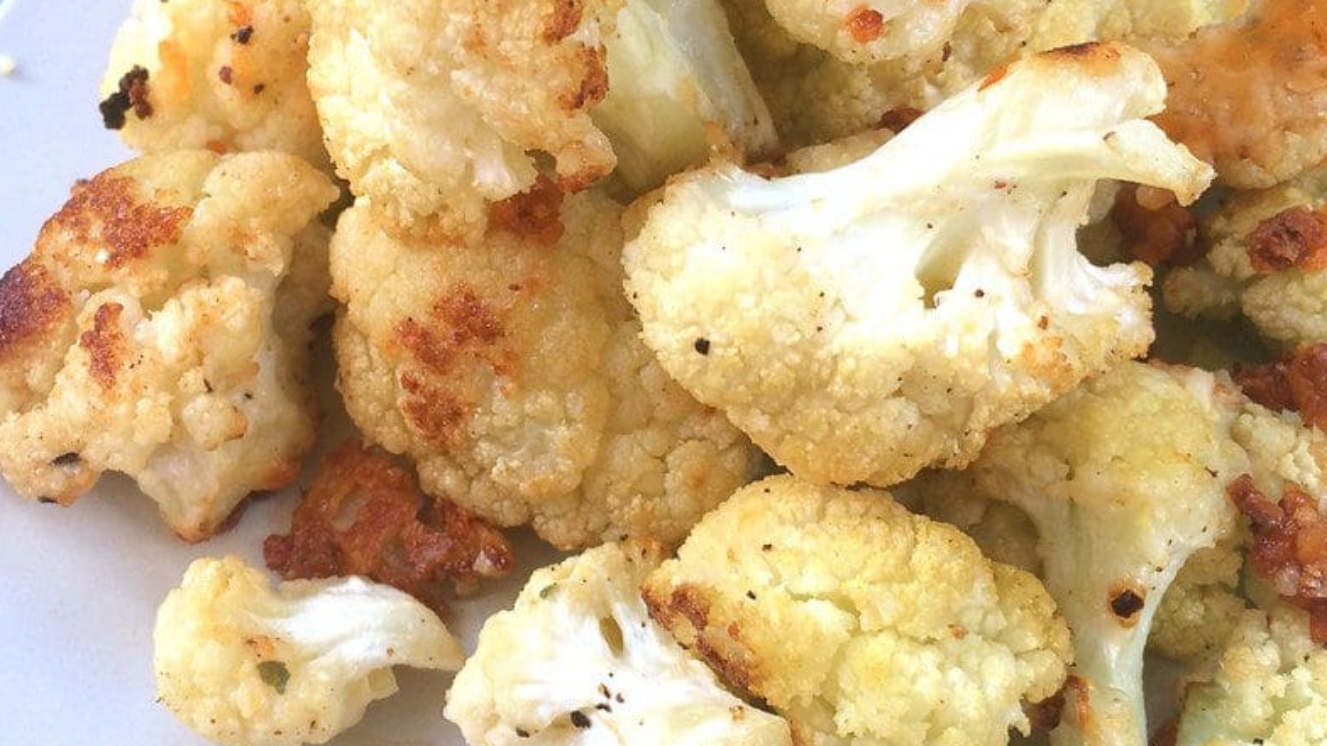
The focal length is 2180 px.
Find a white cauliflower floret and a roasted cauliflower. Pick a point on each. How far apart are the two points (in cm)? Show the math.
White cauliflower floret: at (1109, 592), depth ≈ 22.9 cm
Roasted cauliflower: at (909, 274), depth ≈ 22.5 cm
Difference in the image plane ≈ 4.0 cm
Depth difference = 22.9 - 22.5 = 0.4 cm
Distance = √(difference in the image plane² + depth difference²) = √(4.0² + 0.4²) = 4.0 cm
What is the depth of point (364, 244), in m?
0.246
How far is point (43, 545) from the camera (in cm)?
24.7
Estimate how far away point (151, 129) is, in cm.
26.0
